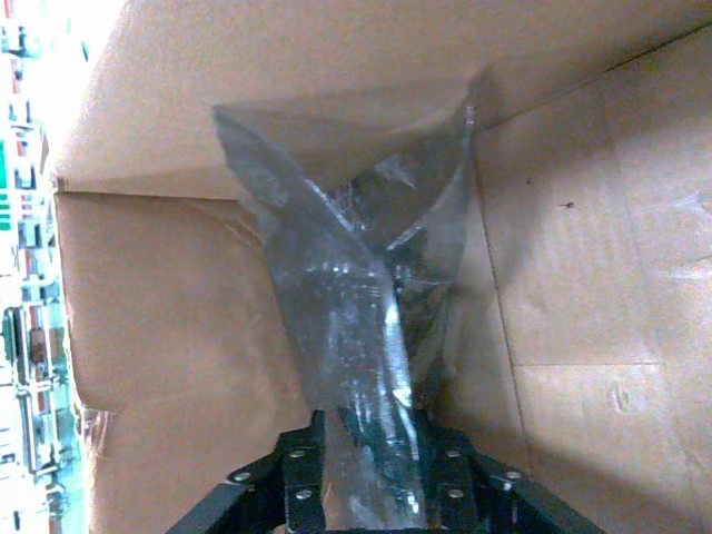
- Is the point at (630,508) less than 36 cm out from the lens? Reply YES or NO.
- YES.
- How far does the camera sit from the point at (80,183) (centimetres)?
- 19.5 cm.
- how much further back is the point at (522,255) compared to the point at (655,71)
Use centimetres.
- 4.3 cm.
